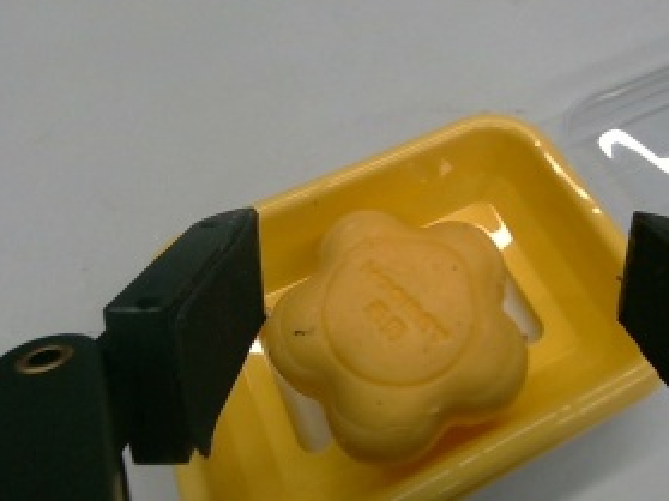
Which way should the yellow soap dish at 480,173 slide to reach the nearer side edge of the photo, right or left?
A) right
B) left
A
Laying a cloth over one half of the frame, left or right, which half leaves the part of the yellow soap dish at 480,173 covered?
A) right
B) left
A
